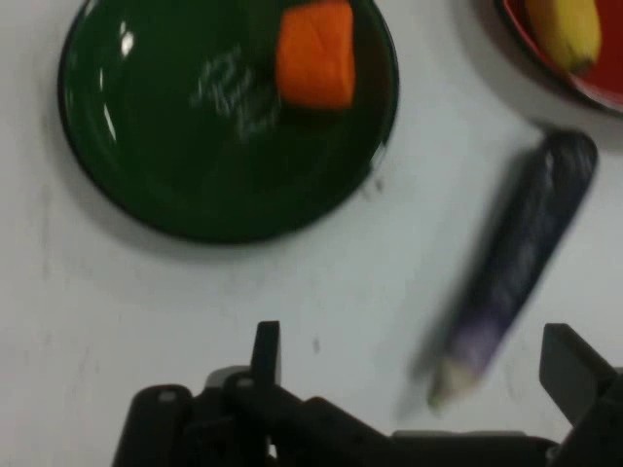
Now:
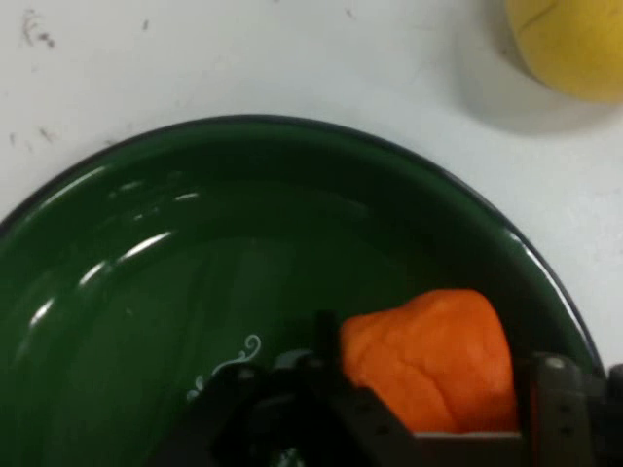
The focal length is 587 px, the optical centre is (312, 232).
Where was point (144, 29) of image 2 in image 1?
out of view
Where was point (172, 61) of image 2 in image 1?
out of view
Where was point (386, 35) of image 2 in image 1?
out of view
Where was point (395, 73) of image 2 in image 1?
out of view
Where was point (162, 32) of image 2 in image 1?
out of view
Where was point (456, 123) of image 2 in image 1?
out of view
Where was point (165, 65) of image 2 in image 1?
out of view
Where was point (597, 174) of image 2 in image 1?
out of view
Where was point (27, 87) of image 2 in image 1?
out of view
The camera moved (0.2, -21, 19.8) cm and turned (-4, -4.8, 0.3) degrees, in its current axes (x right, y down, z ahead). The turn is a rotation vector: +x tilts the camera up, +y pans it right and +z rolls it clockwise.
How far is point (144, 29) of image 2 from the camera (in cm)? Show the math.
In image 1: out of view, so can't triangulate
Depth by eye ≈ 23.7 cm
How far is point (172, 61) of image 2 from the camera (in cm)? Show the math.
In image 1: out of view, so can't triangulate
Depth by eye ≈ 23.4 cm
